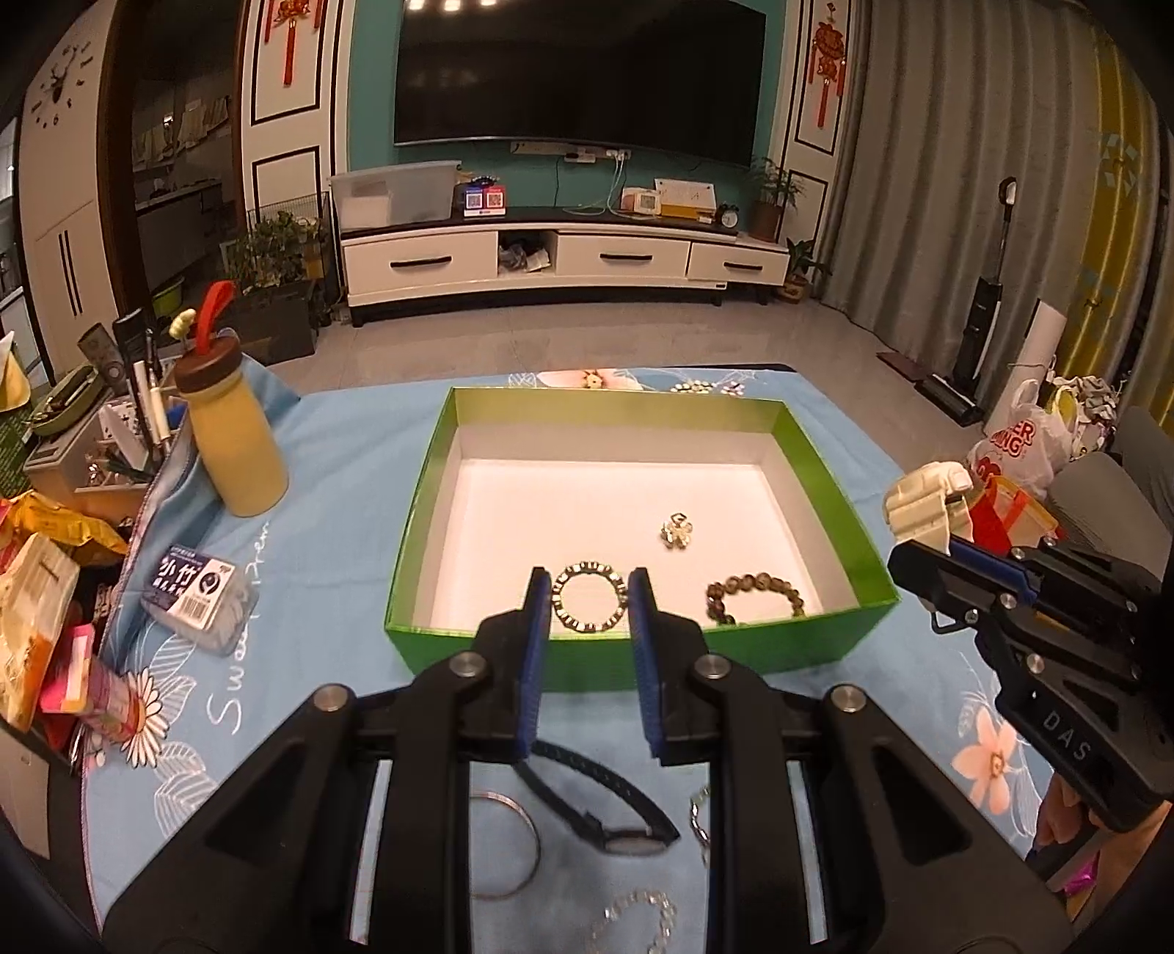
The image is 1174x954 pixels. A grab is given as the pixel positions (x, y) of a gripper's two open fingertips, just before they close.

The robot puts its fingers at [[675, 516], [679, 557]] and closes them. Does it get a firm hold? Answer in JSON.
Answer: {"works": true}

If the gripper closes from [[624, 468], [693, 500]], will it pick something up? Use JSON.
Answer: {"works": false, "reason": "misses"}

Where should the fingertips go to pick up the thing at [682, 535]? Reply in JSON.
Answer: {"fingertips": [[674, 508], [677, 568]]}

